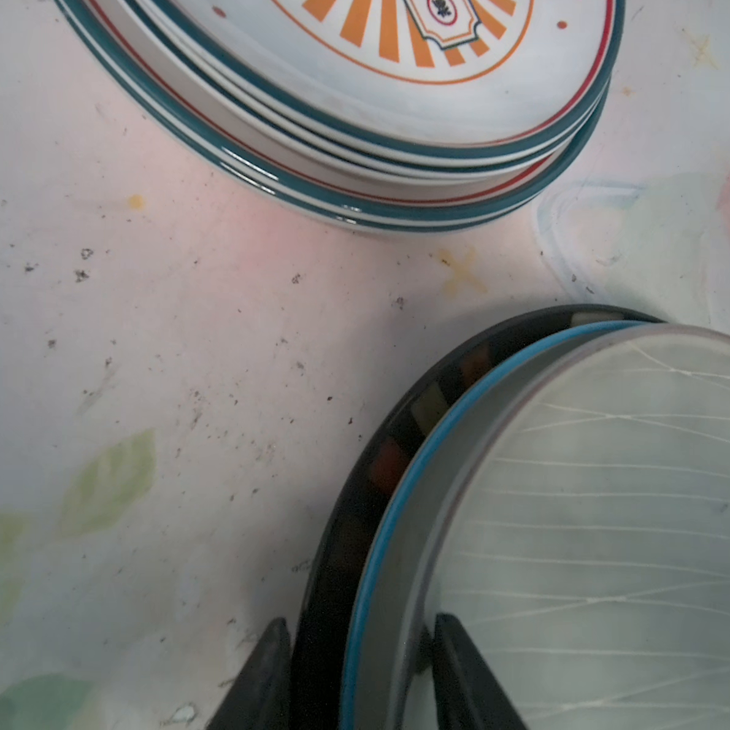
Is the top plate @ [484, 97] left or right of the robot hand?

Right, I think.

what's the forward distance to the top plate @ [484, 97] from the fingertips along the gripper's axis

93 mm forward.

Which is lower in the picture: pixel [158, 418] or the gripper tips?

In the picture, the gripper tips appear lower than pixel [158, 418].

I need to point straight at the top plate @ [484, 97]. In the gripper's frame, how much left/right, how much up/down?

Move 41 mm right and 108 mm up.

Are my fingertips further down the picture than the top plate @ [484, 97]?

Yes.

